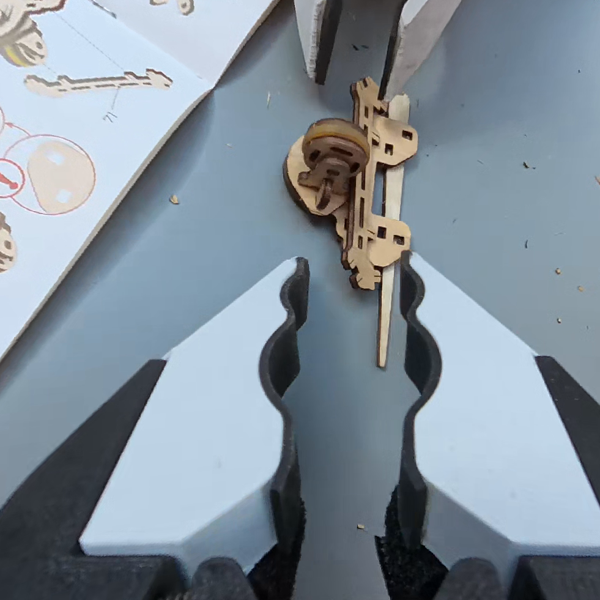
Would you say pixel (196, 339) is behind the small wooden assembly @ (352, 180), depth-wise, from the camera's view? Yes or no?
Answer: no
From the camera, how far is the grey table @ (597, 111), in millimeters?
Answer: Estimated at 217 millimeters.
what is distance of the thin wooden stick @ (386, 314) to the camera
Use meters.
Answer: Somewhere near 0.167 meters.
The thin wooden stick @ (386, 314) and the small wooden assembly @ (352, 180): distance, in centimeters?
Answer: 4.7 centimeters
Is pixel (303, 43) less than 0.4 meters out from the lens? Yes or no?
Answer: yes
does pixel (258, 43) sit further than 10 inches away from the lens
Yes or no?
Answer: no
